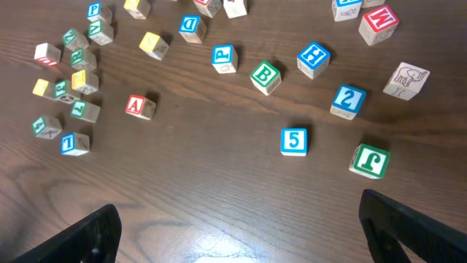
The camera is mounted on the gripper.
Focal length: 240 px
Operator: Estimate the camera-relative 3D coordinates of the elephant. Units: cm. Axes: x forward, y left, z up.
Robot: (26.2, -19.9, 6.1)
